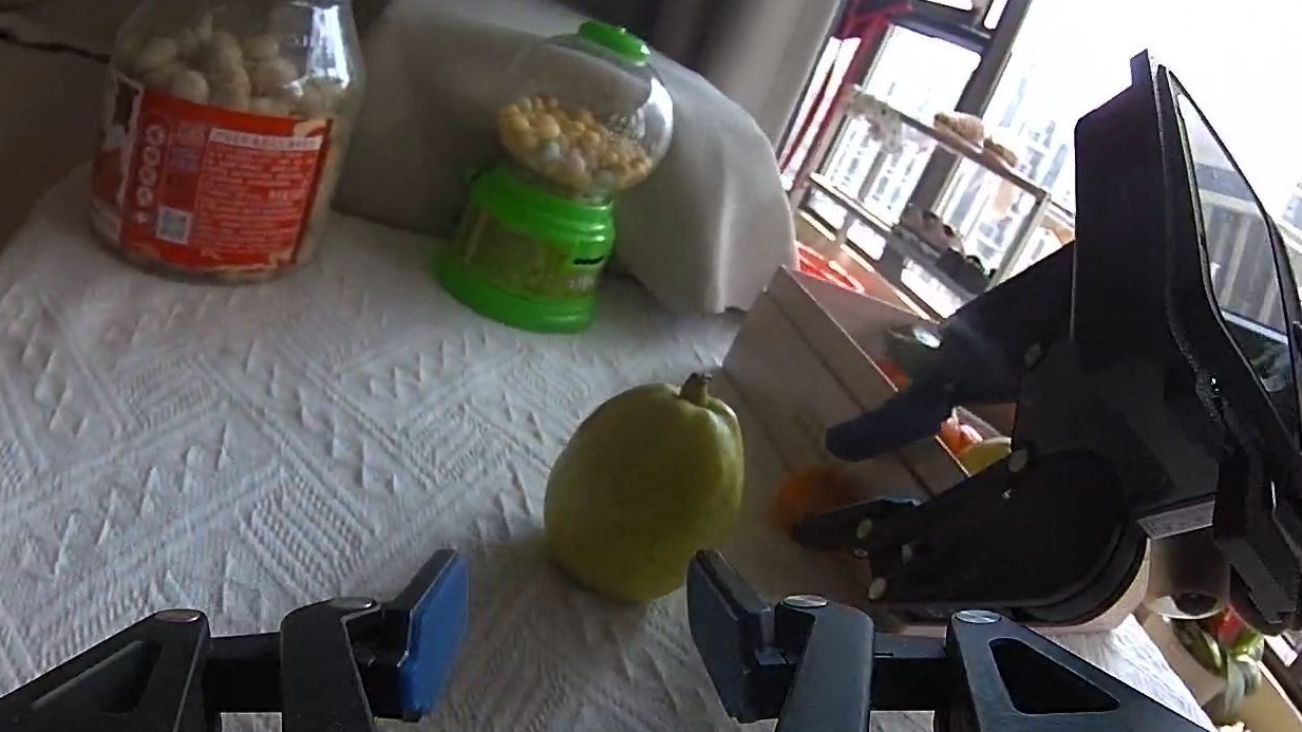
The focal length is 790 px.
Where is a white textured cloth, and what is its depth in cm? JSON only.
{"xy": [149, 438], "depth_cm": 22.0}
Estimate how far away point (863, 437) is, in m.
0.292
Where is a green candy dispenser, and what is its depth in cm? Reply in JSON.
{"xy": [560, 186], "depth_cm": 36.9}
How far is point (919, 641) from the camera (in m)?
0.094
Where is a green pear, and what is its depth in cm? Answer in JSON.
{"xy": [645, 494], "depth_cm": 21.8}
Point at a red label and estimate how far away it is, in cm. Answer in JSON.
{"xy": [224, 124], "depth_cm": 27.1}
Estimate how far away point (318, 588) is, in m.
0.201
